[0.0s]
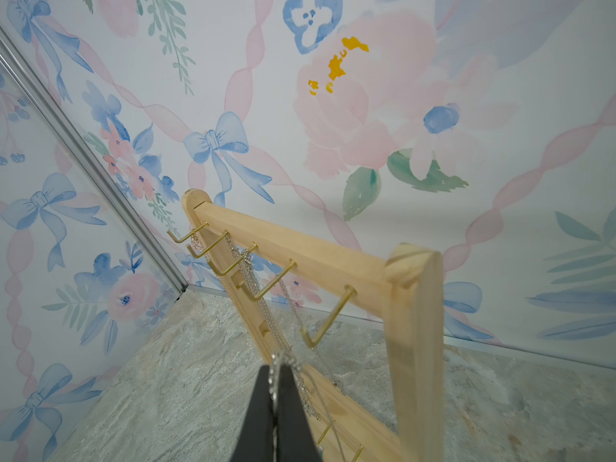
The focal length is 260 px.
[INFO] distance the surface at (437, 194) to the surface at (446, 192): 1.0 cm
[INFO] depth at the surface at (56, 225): 53.5 cm
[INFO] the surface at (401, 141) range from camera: 31.6 cm
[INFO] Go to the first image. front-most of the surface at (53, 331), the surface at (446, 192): the surface at (446, 192)
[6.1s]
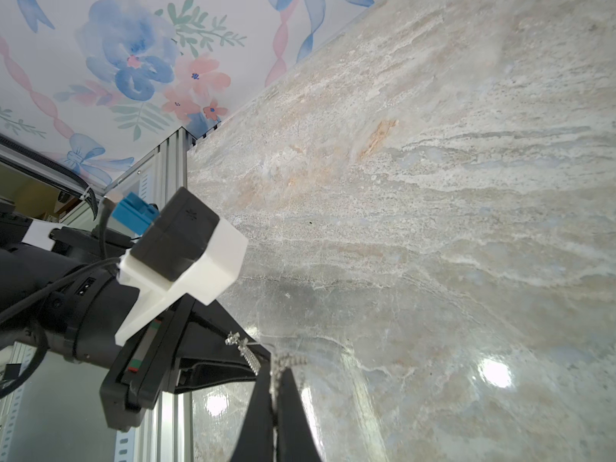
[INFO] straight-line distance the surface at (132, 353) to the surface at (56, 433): 45.2 cm
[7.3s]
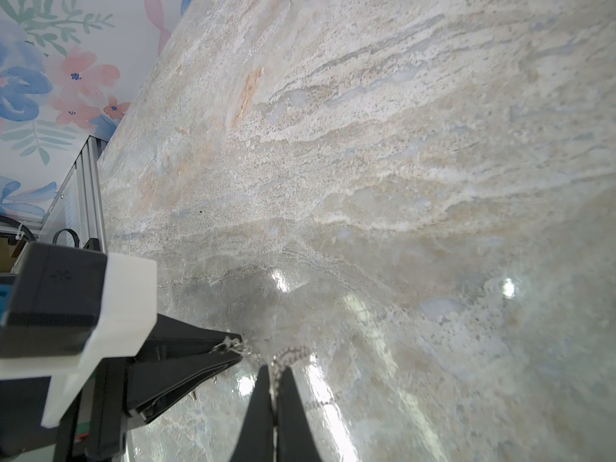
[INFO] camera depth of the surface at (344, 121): 19.4 cm
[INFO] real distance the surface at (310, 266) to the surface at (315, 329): 4.1 cm
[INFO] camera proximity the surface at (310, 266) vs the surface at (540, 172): the surface at (540, 172)
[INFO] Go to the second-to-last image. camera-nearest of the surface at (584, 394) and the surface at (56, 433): the surface at (584, 394)
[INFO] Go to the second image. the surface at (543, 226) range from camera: 22.0 cm
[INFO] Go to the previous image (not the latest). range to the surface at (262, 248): 32.6 cm
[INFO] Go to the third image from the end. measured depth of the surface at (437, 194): 33.8 cm
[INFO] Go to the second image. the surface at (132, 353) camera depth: 14.0 cm
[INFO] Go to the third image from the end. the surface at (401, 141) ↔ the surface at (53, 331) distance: 79.1 cm
